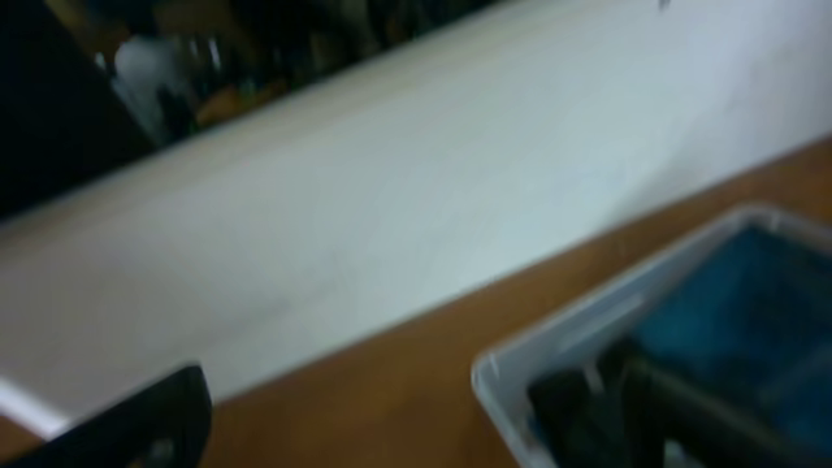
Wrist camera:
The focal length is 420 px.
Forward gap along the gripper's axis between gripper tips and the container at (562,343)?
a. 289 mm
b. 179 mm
a
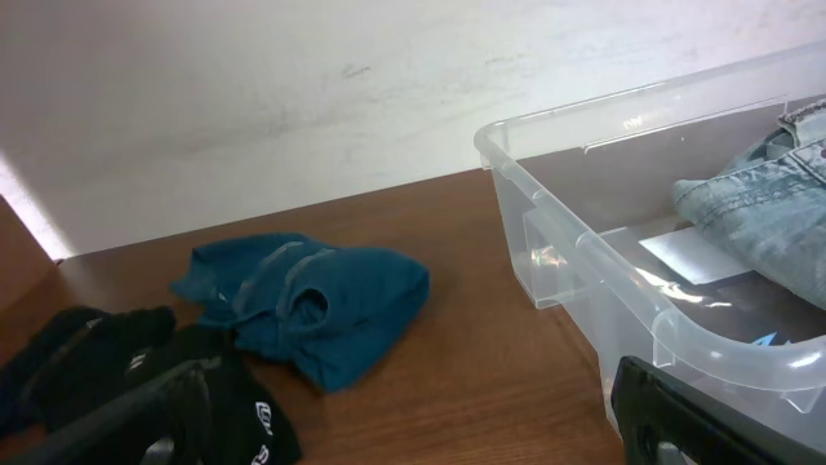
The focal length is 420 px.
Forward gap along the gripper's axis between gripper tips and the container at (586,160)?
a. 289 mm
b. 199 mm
a
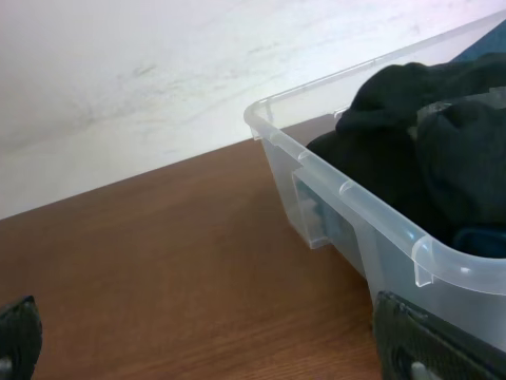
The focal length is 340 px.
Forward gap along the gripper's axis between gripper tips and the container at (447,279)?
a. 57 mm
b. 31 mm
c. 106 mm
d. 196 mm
b
